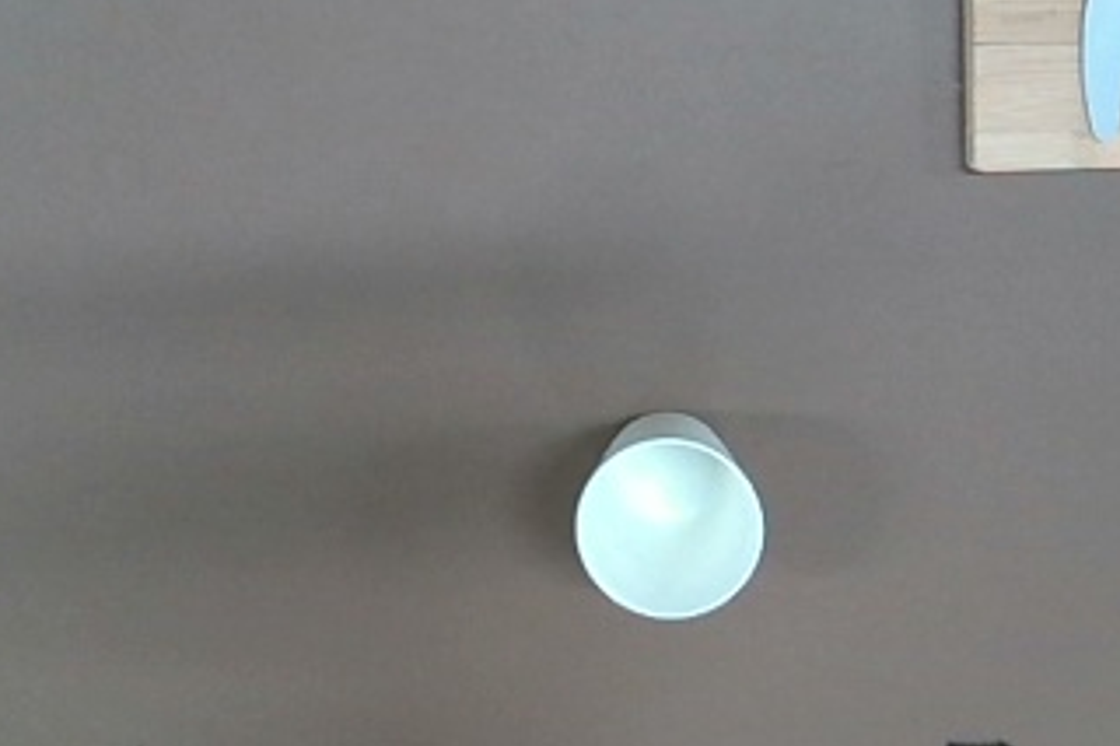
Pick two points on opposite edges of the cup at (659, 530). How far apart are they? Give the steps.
Actual size ≈ 7.7 cm
Opposite edges: (600, 590), (733, 456)
Apparent size = √((733 - 600)² + (590 - 456)²) = 189 px
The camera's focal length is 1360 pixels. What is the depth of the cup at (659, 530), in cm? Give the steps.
Depth = focal length × actual size / apparent size = 1360 × 7.7 / 189 = 55.4 cm
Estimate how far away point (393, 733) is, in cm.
65.4
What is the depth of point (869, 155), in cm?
60.6
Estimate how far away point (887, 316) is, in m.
0.62
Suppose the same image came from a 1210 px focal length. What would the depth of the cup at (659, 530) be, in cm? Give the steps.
Depth = focal length × actual size / apparent size = 1210 × 7.7 / 189 = 49.3 cm
